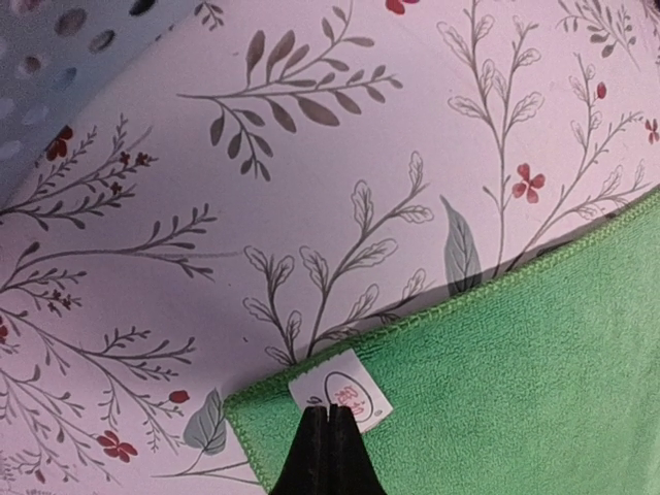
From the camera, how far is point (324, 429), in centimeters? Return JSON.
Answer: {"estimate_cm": 8.0}
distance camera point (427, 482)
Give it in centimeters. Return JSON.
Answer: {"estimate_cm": 11.8}
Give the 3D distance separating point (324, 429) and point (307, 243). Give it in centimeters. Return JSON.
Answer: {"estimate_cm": 5.4}
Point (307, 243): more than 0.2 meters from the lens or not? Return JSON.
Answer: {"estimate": false}
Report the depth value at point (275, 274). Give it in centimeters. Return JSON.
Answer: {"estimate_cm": 10.7}
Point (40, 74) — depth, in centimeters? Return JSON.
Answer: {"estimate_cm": 6.2}
